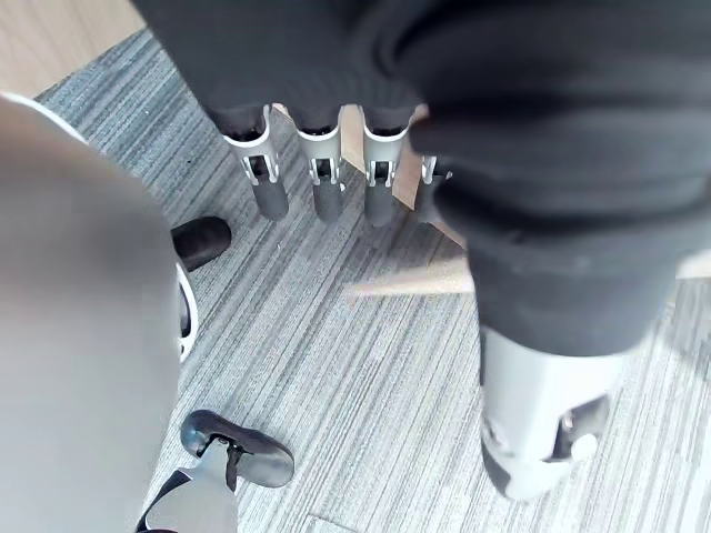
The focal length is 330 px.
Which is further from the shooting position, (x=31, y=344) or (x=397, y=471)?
(x=397, y=471)

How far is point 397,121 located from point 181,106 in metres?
0.61

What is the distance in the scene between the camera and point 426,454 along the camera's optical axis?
26.42 inches

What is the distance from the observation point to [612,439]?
87.2cm

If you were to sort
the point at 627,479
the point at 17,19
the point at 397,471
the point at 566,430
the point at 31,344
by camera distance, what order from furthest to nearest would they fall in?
the point at 627,479 > the point at 397,471 > the point at 17,19 > the point at 31,344 > the point at 566,430

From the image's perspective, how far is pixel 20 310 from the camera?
0.362ft

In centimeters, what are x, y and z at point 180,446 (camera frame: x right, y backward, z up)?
(-28.7, -52.3, -26.3)

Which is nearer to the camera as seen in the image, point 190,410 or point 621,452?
point 190,410

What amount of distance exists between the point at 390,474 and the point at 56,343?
648 millimetres

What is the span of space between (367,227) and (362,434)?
1.302 ft

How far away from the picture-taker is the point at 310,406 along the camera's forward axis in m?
0.60

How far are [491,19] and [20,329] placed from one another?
152 mm

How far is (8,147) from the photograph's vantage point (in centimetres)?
12.4

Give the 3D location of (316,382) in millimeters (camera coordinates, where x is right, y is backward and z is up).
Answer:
(-90, -608, -191)

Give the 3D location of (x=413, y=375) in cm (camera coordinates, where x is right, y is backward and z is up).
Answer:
(9.7, -68.1, -20.1)

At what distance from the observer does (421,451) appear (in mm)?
668

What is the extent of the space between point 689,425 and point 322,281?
3.938 feet

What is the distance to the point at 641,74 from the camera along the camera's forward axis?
0.112 ft

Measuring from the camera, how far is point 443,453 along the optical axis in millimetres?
686

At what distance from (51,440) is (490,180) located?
155mm

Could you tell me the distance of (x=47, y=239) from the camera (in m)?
0.12

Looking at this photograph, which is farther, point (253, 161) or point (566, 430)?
point (253, 161)

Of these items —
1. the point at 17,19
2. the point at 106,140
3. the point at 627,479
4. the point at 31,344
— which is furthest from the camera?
the point at 627,479
